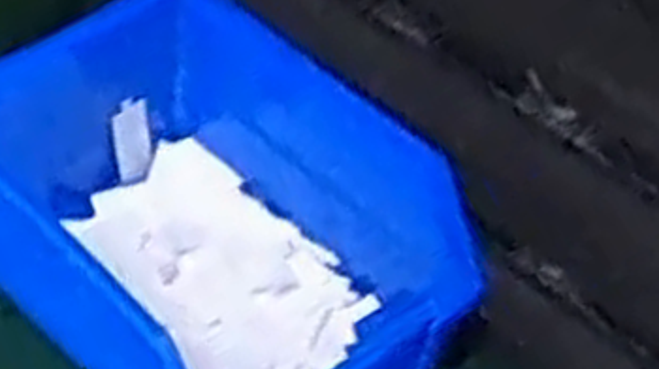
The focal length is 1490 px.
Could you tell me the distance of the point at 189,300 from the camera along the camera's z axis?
463 millimetres

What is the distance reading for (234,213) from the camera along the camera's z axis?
49.0 centimetres

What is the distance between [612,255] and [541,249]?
0.03 meters

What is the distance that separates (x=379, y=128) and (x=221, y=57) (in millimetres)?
68

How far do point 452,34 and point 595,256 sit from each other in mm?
72

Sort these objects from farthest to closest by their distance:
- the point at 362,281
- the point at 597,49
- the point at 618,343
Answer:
the point at 362,281
the point at 618,343
the point at 597,49

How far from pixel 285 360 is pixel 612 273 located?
0.10 metres

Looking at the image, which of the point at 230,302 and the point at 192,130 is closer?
the point at 230,302

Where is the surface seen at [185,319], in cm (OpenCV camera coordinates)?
(-4.4, 4.1, 45.4)

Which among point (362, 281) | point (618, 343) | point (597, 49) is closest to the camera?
point (597, 49)

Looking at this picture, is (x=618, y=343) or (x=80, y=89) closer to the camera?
(x=618, y=343)

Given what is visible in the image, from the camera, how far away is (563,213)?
1.334 ft

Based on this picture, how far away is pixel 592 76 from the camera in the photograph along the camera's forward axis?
37.9 cm

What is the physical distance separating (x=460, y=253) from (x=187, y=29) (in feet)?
0.40

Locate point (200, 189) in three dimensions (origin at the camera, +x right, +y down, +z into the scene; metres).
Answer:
(-0.043, 0.002, 0.498)

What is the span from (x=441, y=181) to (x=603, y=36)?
0.08m

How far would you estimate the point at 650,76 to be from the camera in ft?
1.20

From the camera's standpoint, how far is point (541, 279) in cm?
42.7

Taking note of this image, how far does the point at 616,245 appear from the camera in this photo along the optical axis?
1.306 feet

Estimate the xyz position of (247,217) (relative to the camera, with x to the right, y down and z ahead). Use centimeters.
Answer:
(-2.7, 1.1, 48.7)

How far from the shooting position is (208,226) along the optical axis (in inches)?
19.11

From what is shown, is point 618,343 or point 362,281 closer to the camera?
point 618,343

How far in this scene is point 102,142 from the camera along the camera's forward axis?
0.49 meters
